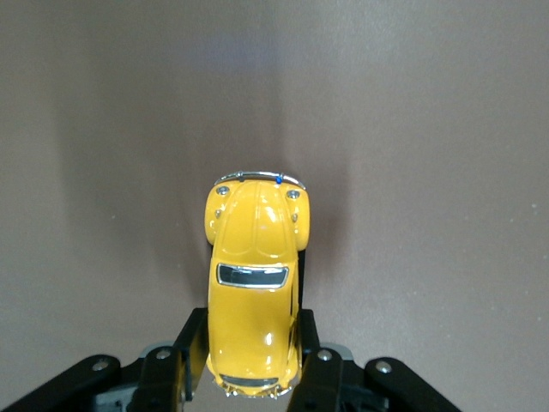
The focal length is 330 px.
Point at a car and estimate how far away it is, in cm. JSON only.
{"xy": [258, 215], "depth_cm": 13.6}
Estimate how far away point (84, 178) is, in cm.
16.6
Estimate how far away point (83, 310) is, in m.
0.178
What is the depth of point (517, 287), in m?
0.163
